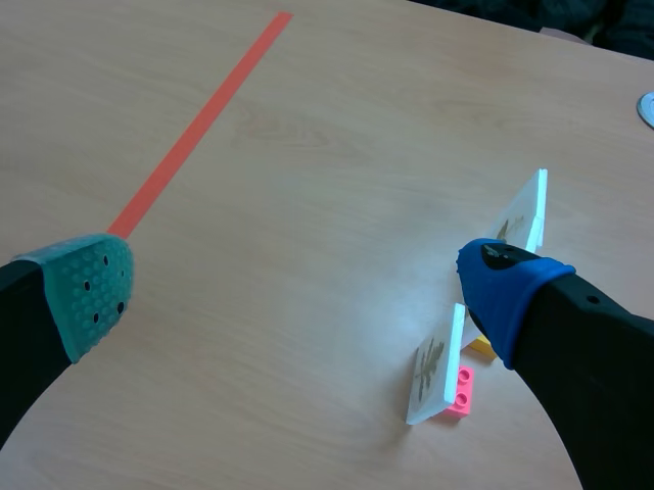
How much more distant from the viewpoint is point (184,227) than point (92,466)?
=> 9.3 cm
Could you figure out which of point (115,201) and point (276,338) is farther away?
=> point (115,201)
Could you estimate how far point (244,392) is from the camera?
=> 28.7 cm
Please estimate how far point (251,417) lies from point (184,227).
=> 17.2 cm
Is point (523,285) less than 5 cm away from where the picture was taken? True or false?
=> false
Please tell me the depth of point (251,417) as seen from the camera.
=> 27.9 cm
